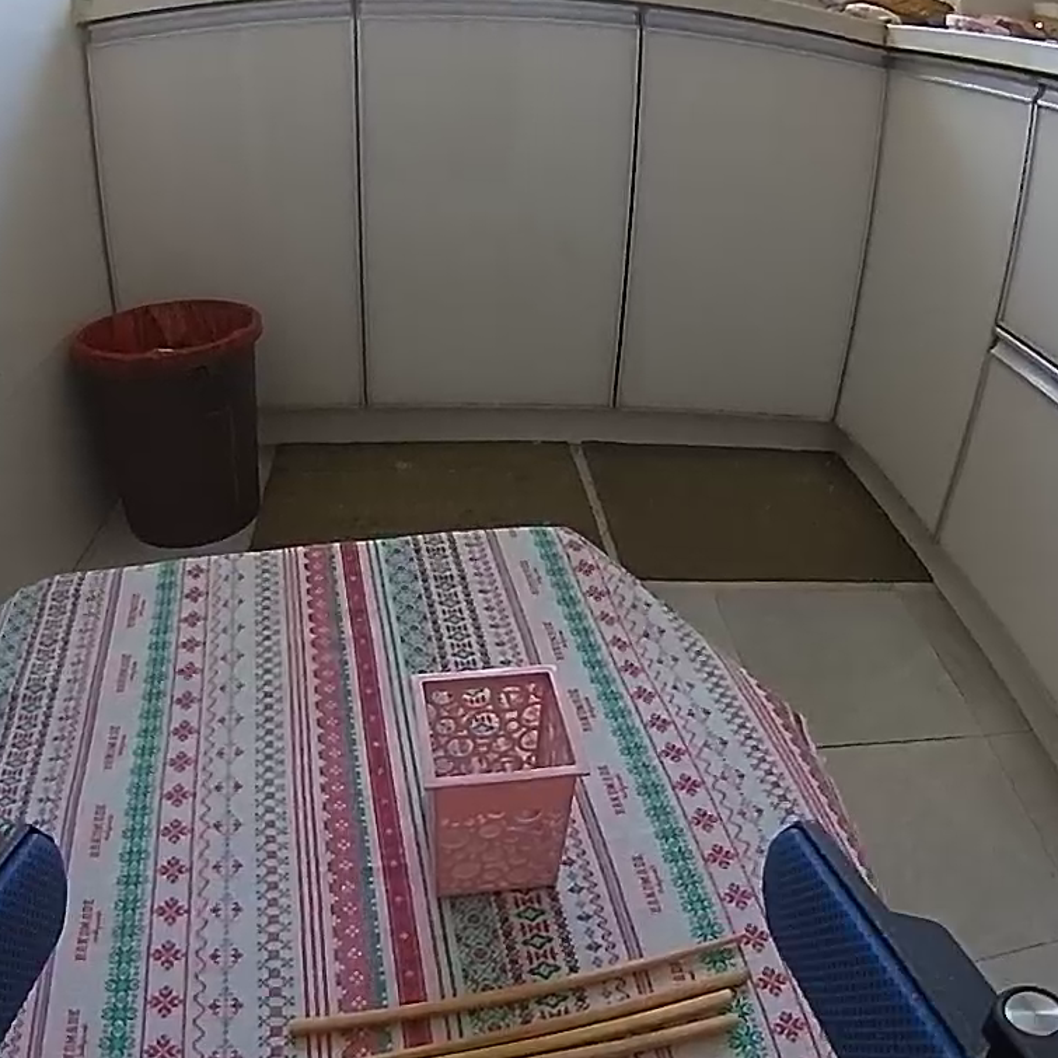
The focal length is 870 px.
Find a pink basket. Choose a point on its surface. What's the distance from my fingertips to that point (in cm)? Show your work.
Where the fingertips would meet: pixel (417, 820), depth ~ 13.1 cm
Pink basket: pixel (500, 739), depth ~ 45.6 cm
Forward = object depth - fingertip depth = 45.6 - 13.1 = 32.5 cm
Right of the fingertips ~ 4.4 cm
Down from the fingertips ~ 4.2 cm
Distance = sqrt(forward**2 + right**2 + down**2) = sqrt(32.5**2 + 4.4**2 + 4.2**2) = 33.1 cm
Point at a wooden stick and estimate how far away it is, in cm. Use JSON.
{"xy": [524, 991], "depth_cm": 39.4}
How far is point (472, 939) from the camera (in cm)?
42.4
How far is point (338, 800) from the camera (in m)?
0.502
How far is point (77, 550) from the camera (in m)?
1.159
